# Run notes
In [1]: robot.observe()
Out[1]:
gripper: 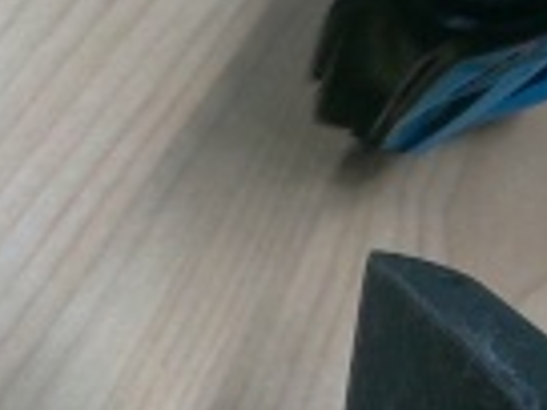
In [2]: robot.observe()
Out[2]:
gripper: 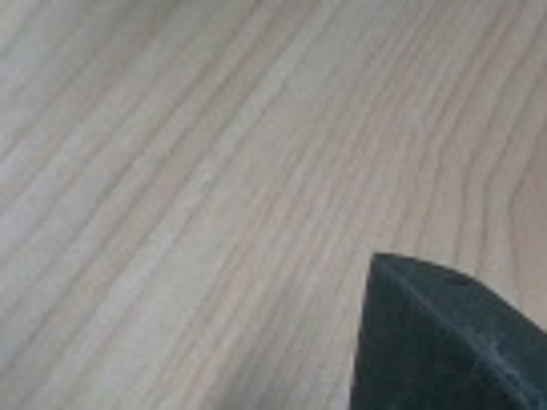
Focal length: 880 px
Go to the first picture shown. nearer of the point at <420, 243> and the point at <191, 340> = point at <191, 340>
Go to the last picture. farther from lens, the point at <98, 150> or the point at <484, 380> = point at <98, 150>
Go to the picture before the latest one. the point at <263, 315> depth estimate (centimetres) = 13.4
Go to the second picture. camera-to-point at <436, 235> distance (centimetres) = 14.5
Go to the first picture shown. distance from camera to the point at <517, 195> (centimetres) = 16.5
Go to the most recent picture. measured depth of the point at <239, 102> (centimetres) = 15.0
